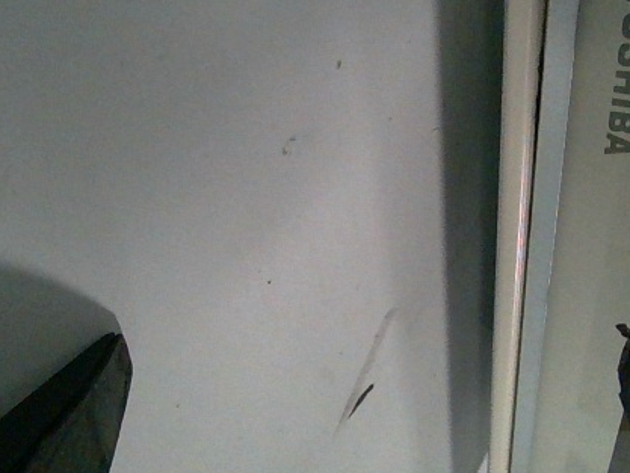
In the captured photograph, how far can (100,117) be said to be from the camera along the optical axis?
0.08m

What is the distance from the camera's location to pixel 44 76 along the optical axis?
7.5 cm

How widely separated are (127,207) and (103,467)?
0.04m

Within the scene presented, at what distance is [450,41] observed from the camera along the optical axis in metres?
0.17

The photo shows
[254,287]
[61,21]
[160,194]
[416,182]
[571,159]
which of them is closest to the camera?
[61,21]

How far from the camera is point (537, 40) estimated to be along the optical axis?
13.1 centimetres

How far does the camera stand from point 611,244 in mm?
156

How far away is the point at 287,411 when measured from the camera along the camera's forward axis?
14.9 cm

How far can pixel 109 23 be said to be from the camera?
0.263 feet

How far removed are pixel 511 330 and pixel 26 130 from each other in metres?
0.16

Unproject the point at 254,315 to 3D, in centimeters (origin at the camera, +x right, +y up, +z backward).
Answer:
(-1.3, -1.6, -12.6)

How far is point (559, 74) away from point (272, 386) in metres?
0.10

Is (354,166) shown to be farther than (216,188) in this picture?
Yes

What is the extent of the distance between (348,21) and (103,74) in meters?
0.06

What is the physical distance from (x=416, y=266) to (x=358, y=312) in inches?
1.33

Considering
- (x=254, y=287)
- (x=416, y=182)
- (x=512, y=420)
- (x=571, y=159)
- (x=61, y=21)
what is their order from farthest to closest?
(x=512, y=420) > (x=416, y=182) > (x=571, y=159) > (x=254, y=287) > (x=61, y=21)

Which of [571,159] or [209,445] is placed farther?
[571,159]

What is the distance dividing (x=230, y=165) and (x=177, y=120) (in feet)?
0.05

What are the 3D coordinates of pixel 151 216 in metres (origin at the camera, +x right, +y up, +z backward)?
(-0.026, 0.003, -0.096)

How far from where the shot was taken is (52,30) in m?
0.07

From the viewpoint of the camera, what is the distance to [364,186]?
0.15m

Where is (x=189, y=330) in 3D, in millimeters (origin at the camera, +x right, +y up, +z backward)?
(-23, -17, -111)

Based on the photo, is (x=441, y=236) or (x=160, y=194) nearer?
(x=160, y=194)
